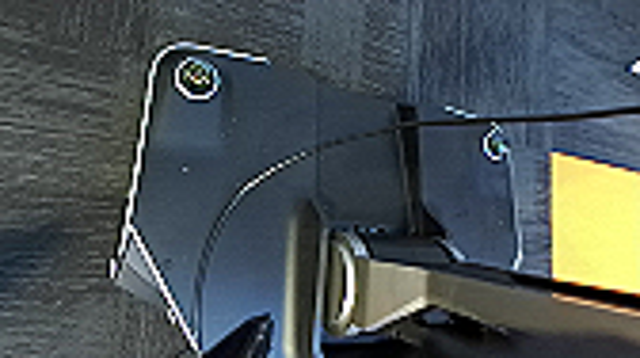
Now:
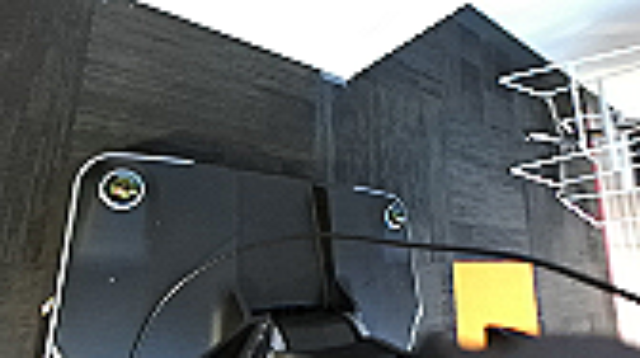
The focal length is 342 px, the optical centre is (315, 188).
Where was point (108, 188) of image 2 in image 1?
[183, 75]
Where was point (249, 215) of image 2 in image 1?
[328, 127]
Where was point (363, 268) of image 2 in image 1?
[455, 197]
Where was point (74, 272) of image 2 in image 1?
[150, 156]
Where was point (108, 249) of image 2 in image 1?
[183, 138]
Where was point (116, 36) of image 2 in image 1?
out of view
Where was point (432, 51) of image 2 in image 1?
out of view
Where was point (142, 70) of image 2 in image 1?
out of view
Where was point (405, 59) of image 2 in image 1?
out of view
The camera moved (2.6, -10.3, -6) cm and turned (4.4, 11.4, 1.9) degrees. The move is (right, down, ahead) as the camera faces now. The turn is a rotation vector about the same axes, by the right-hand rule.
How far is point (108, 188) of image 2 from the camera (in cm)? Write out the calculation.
Match in image 1: (183, 75)
Lens distortion: small
Corrected for the turn = (183, 75) rotated by (-4.4, -11.4, -1.9) degrees = (98, 99)
Shift in y = 99 - 188 = -89 px
Pixels from centre = 99 - 188 = -89 px
Depth = (focal length * move down - pixels from centre * move ahead) / shift = (342 * (-10.3) - (-89) * (-6)) / (-89) = (-3522.6 - 534) / (-89) = -4056.6 / (-89) = 45.6 cm
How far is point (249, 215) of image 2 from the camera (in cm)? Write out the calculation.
Match in image 1: (328, 127)
Lens distortion: small
Corrected for the turn = (328, 127) rotated by (-4.4, -11.4, -1.9) degrees = (258, 154)
Shift in y = 154 - 215 = -61 px
Pixels from centre = 154 - 188 = -34 px
Depth = (focal length * move down - pixels from centre * move ahead) / shift = (342 * (-10.3) - (-34) * (-6)) / (-61) = (-3522.6 - 204) / (-61) = -3726.6 / (-61) = 61.1 cm
